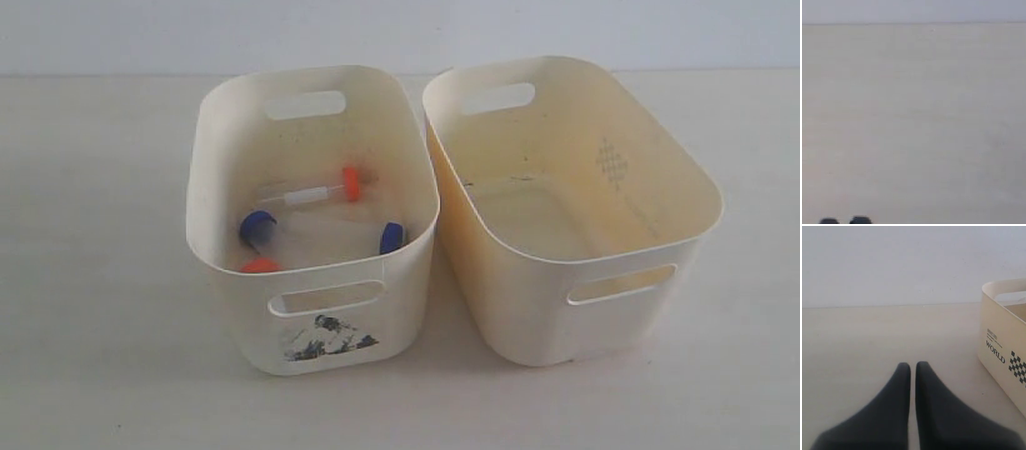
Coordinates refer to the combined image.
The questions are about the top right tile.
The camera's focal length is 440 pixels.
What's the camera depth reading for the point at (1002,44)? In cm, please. 62.2
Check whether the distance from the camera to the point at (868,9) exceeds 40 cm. yes
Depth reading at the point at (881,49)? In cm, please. 59.6
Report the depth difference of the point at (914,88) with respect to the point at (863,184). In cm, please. 13.8
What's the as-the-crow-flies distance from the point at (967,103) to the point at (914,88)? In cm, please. 6.3
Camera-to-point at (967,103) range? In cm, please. 49.6
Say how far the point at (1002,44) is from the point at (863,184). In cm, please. 32.8
